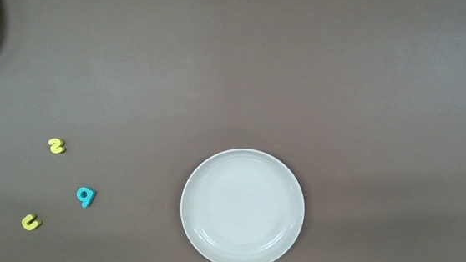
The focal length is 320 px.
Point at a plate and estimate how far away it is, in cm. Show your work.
Position in the image: (241, 208)
Endpoints: (180, 209), (304, 209)
Size in the image = 304 − 180 = 124 px
True size ≈ 19.9 cm
Distance from the camera = focal length × true size ÷ size in the image = 320 × 19.9 ÷ 124 = 51.4 cm
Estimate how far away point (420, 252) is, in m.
0.546
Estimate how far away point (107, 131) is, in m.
0.529
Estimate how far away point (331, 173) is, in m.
0.533
